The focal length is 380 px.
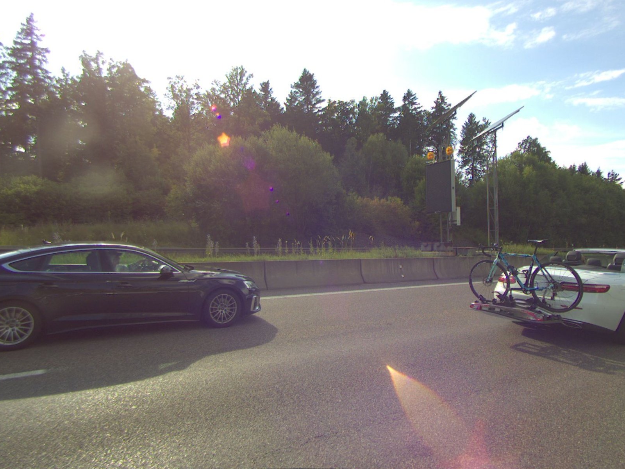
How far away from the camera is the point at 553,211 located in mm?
59274

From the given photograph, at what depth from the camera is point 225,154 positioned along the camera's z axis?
32.1 m

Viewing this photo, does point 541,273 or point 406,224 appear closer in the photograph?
point 541,273

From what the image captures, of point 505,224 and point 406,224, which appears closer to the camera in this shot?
point 406,224

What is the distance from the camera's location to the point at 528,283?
536 cm

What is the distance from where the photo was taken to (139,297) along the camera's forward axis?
18.7 ft

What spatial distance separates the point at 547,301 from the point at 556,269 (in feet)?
1.66

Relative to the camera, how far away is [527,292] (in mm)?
5357

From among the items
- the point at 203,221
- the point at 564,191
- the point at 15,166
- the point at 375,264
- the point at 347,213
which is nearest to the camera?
the point at 375,264

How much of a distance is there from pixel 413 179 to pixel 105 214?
40.1 m

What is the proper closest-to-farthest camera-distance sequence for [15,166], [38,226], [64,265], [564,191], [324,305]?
1. [64,265]
2. [324,305]
3. [38,226]
4. [564,191]
5. [15,166]

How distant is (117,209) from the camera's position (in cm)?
3670

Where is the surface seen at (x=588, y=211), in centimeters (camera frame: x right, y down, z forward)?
(4592, -364, 6488)

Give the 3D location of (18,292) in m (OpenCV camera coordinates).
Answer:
(-3.77, 0.71, 4.88)

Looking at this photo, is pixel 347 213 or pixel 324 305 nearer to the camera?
pixel 324 305

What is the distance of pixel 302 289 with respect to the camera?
10.7 m

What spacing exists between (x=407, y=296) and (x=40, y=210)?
36830mm

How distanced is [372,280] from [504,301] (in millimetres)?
7329

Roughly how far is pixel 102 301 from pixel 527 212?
5975 cm

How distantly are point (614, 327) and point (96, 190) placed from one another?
132 ft

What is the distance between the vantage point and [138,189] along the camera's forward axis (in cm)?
4334

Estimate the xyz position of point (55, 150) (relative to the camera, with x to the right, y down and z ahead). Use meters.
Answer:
(-49.12, -15.47, 72.76)

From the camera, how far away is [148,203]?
39.9m
